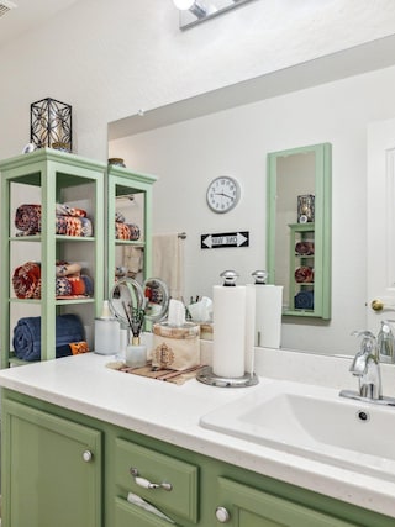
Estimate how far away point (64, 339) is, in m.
1.786
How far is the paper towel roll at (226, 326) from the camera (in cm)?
130.8
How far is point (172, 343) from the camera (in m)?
1.460
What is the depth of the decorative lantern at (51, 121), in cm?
200.8
